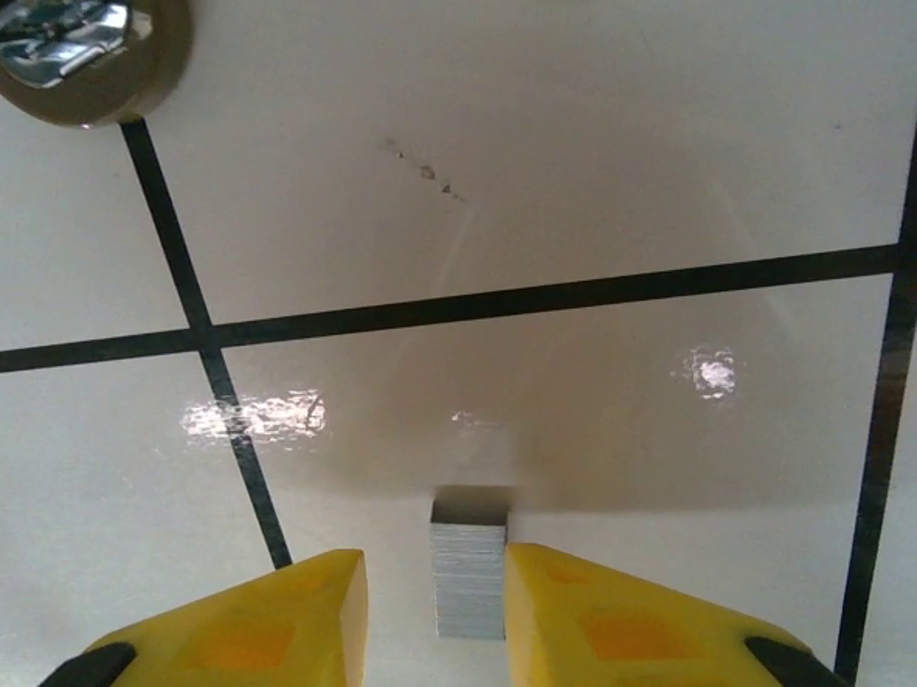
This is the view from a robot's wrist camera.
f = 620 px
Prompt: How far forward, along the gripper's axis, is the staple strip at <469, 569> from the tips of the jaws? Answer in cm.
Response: About 1.3 centimetres

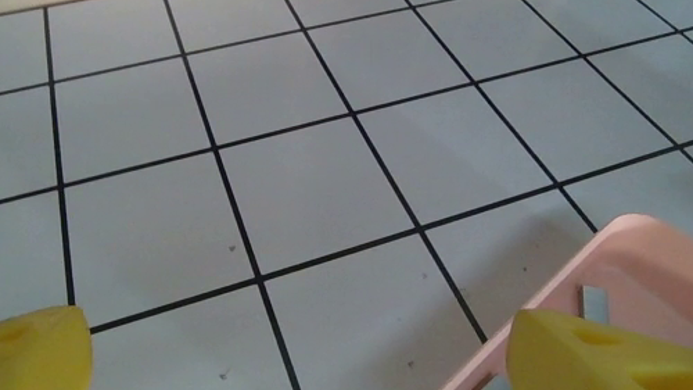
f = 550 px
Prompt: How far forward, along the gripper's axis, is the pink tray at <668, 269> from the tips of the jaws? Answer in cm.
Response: About 15.7 centimetres

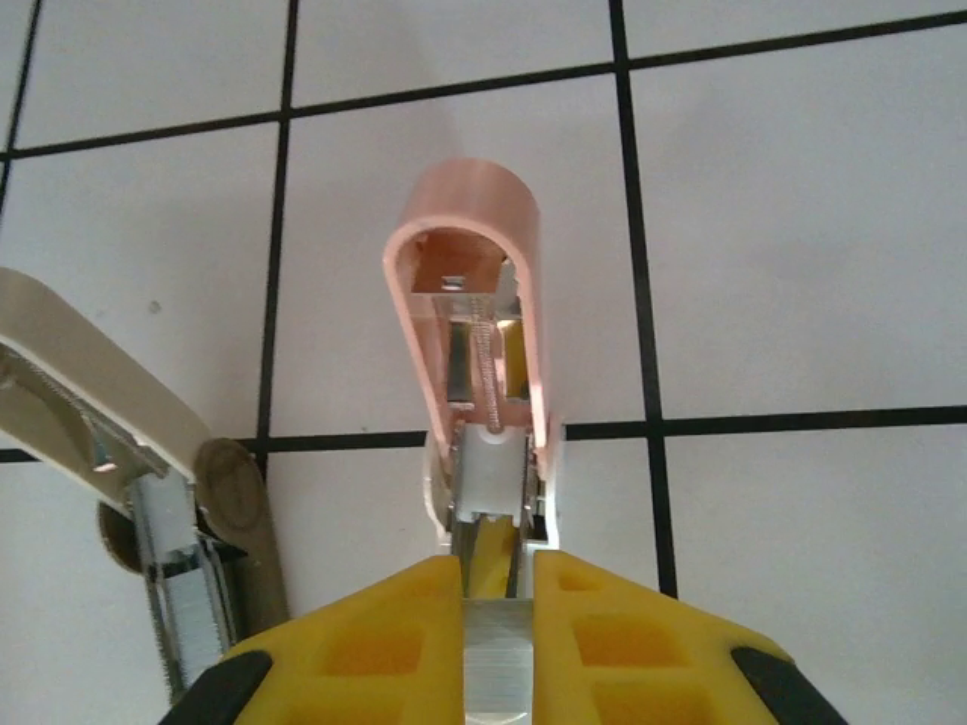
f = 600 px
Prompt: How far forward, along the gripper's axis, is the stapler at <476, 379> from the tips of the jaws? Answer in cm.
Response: About 2.9 centimetres

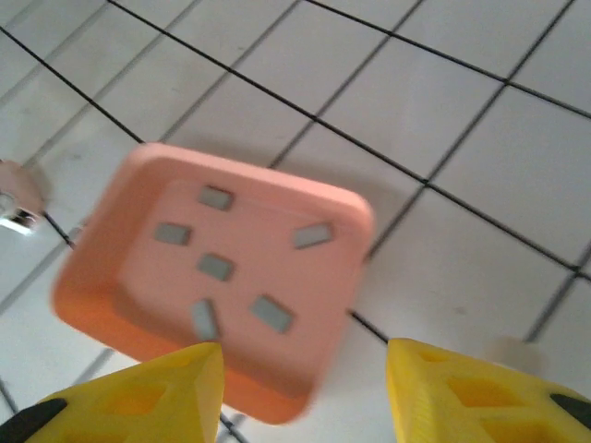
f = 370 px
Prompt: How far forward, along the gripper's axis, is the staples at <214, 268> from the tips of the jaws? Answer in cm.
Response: About 14.5 centimetres

